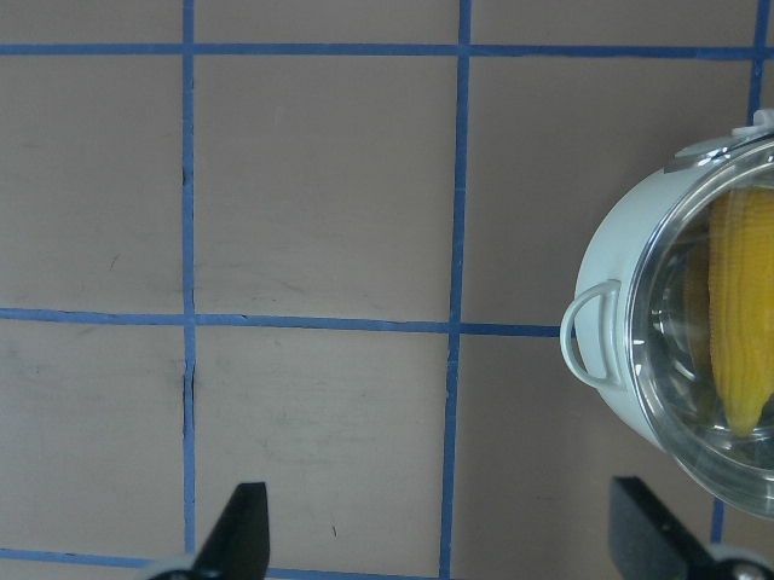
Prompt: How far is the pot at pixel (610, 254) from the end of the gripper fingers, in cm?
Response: Close to 28.8 centimeters.

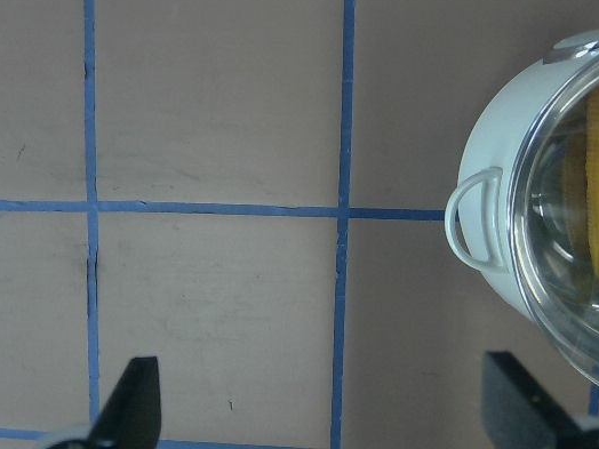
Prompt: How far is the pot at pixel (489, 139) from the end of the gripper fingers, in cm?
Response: Close to 29.4 centimeters.

